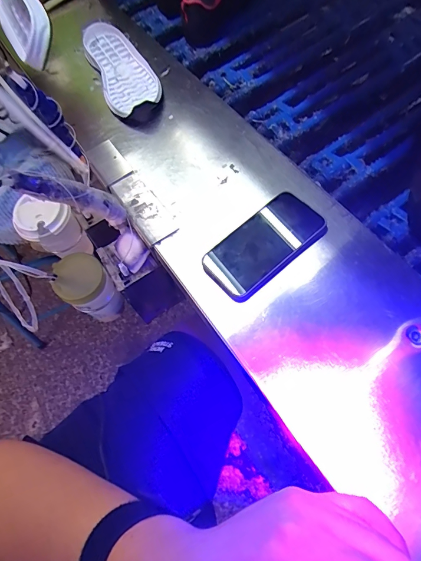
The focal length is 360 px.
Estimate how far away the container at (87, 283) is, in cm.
57.0
